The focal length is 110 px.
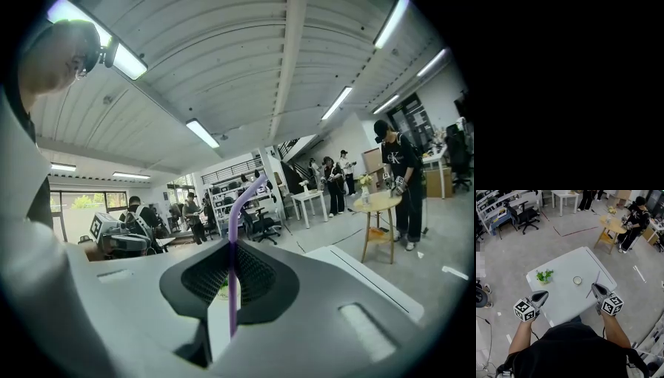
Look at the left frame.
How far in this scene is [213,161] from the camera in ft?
13.686

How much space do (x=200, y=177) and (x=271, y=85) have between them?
13.845 feet

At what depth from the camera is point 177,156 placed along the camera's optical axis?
3.216m

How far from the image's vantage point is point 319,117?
8.985 feet

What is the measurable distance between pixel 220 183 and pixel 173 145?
1988 millimetres

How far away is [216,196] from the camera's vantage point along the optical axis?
380.7cm

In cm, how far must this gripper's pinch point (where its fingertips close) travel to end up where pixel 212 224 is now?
405.9

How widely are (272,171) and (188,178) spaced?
12.194 feet

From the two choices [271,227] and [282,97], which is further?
[271,227]

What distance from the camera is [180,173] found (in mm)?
4305

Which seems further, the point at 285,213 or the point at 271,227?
the point at 285,213

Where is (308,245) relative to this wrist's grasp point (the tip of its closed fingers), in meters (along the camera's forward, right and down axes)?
(1.539, 1.296, 0.979)

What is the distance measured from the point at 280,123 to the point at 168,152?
3.292 metres

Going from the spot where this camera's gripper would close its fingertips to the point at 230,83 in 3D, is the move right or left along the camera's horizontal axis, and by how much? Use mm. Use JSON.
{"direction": "left", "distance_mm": 73}

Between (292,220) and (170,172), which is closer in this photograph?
(292,220)

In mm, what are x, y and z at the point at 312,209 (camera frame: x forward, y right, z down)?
(2835, 2237, 643)

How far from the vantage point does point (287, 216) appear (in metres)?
3.393

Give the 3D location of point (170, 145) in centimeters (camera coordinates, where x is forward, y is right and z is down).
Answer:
(252.2, -162.5, -106.4)

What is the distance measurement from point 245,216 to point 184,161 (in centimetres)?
289.4

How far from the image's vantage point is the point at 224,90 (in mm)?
1480

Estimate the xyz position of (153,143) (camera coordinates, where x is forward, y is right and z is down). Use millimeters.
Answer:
(2207, -1908, -1023)

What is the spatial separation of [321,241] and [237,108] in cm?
298.3

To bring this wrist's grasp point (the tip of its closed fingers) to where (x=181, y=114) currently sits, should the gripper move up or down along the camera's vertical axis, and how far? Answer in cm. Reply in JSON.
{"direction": "up", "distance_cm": 136.3}

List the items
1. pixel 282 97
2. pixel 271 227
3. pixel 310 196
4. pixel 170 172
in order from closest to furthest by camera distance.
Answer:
pixel 282 97 → pixel 310 196 → pixel 271 227 → pixel 170 172

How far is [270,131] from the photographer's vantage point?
3.242 meters

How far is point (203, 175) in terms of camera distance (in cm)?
489.9

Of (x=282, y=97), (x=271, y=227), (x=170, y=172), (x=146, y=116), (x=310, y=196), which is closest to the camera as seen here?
(x=146, y=116)
